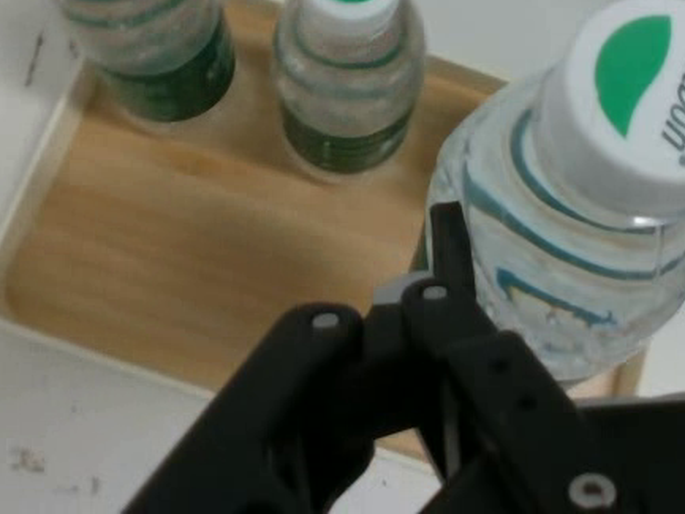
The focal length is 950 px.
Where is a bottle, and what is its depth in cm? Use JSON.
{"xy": [348, 40], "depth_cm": 31.9}
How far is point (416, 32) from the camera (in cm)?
35.3
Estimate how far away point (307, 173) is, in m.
0.466
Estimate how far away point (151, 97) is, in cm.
40.4
